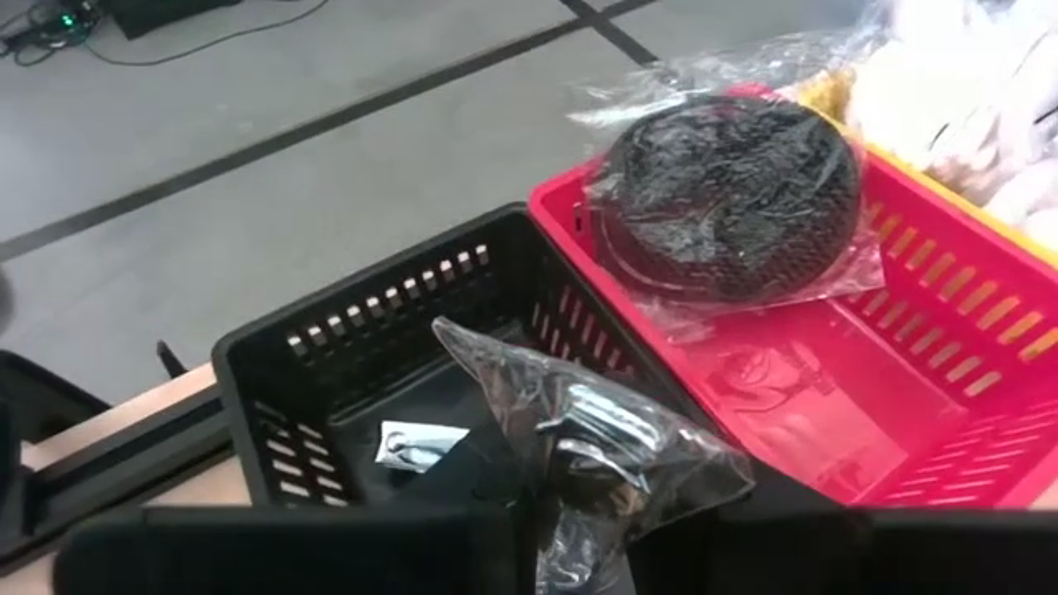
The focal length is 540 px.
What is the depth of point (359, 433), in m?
0.195
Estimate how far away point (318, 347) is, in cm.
17.9
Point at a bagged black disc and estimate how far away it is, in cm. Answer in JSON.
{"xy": [728, 199], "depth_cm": 18.4}
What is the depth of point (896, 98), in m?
0.199
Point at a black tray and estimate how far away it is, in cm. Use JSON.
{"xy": [356, 354], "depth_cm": 19.0}
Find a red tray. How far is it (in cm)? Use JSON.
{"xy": [926, 389], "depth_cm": 19.5}
